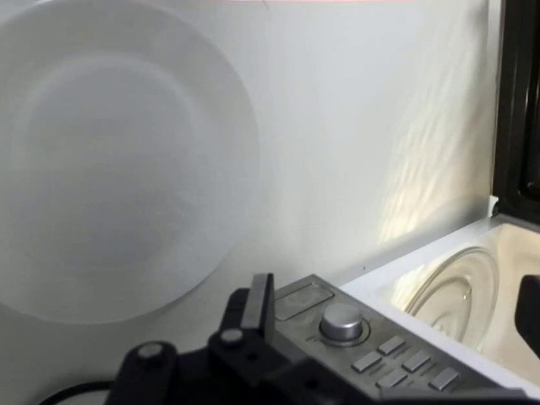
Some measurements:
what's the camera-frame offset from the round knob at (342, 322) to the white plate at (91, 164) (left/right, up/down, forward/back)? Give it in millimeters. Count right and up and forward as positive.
(-153, 106, -70)
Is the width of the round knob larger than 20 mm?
yes
